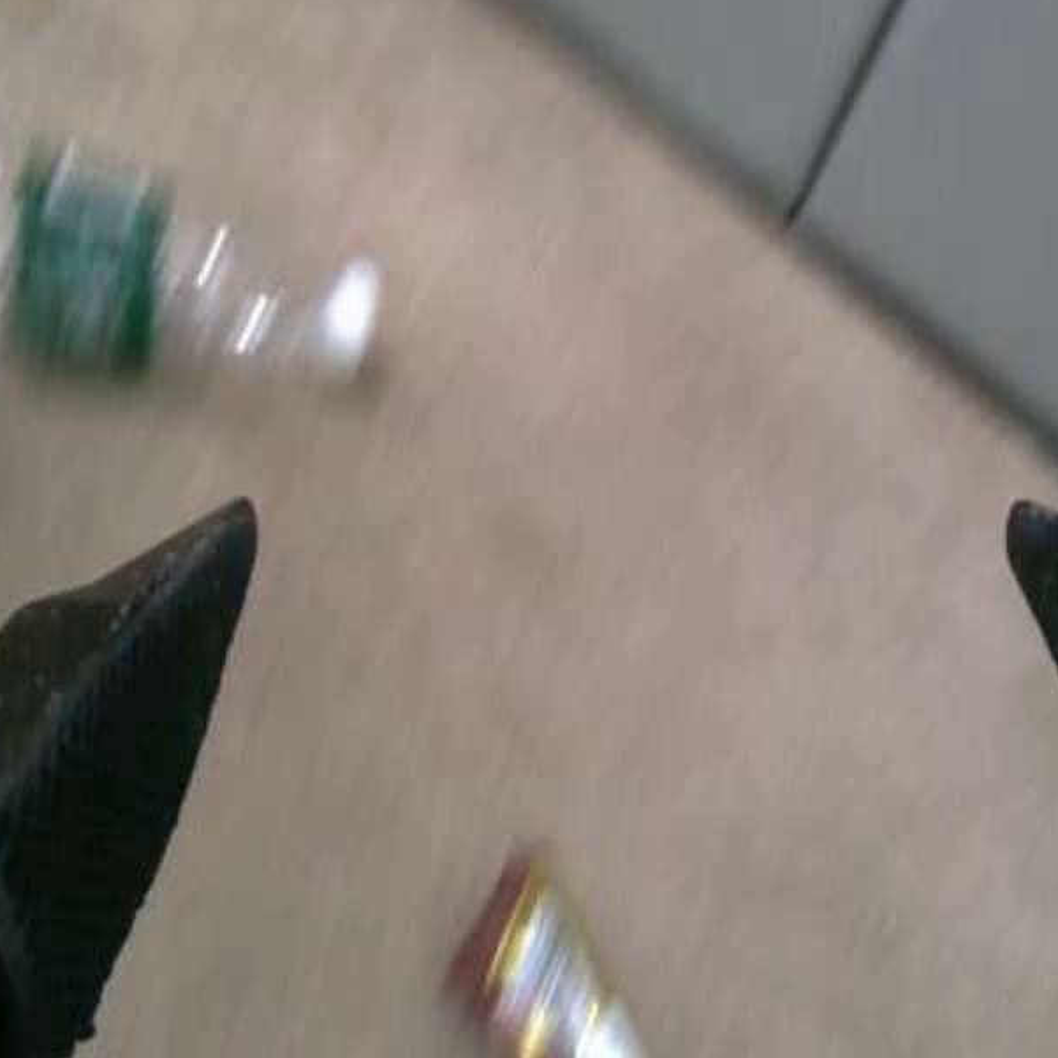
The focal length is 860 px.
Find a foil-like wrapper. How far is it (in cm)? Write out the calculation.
Pixel: (525, 970)
Endpoints: (478, 1013), (593, 957)
Size in pixels = sqrt((593 - 478)^2 + (1013 - 957)^2) = 128 px
Physical size ≈ 4.8 cm
Distance = focal length * physical size / size in pixels = 860 * 4.8 / 128 = 32.2 cm
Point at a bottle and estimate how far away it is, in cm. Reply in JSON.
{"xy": [67, 249], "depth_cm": 34.3}
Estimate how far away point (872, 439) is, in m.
0.594
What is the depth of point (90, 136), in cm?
45.8
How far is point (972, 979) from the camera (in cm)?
38.0
